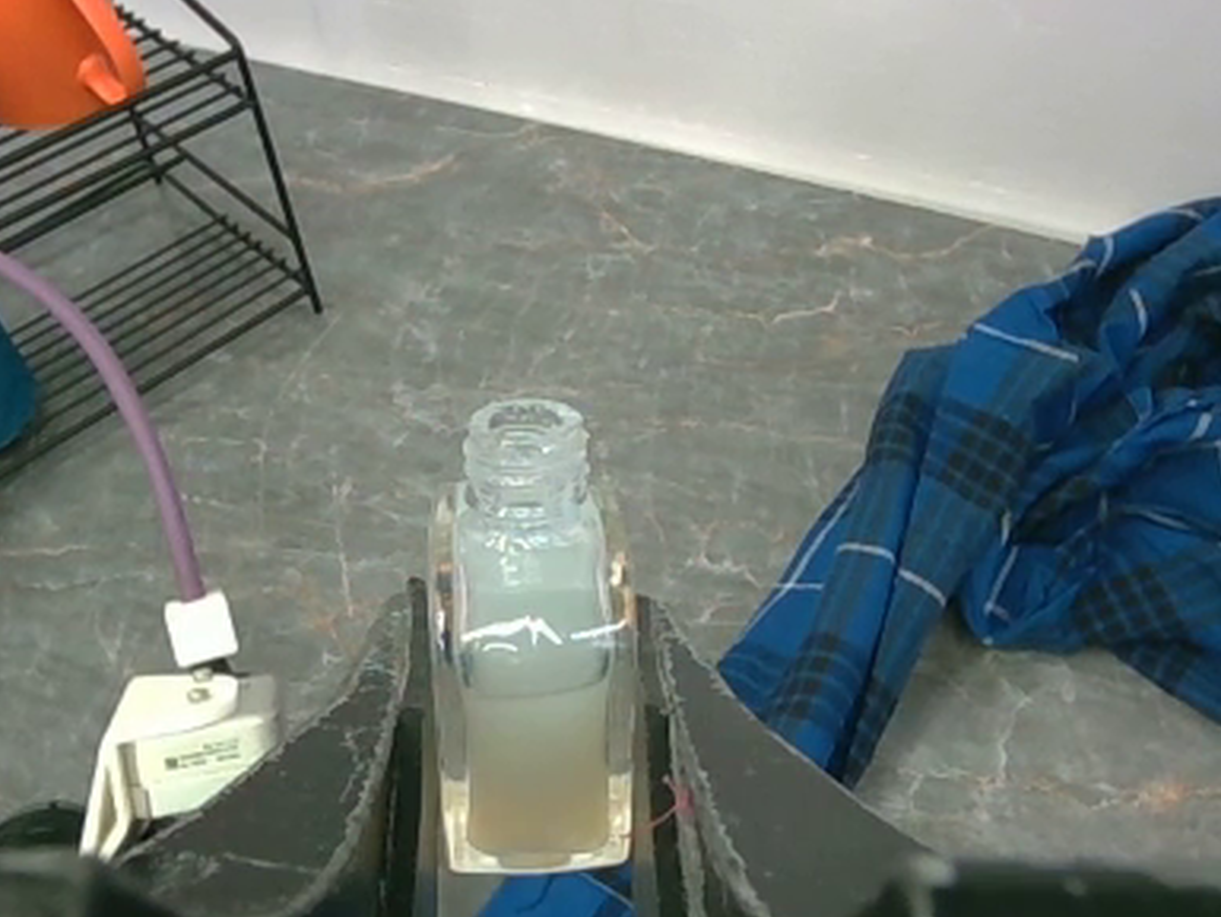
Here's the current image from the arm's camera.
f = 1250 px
Q1. What's the grasp width for the bottle at (537, 629)?
A) 4 cm
B) 2 cm
A1. B

Q2. i need the depth for the bottle at (537, 629)
A) 13 cm
B) 19 cm
A2. A

Q3. how far away is the orange mug at (30, 17) from the camera in this shot
A) 112 cm
B) 57 cm
C) 217 cm
D) 30 cm
A3. B

Q4. What's the physical length of the bottle at (537, 629)?
A) 9 cm
B) 5 cm
C) 14 cm
A4. B

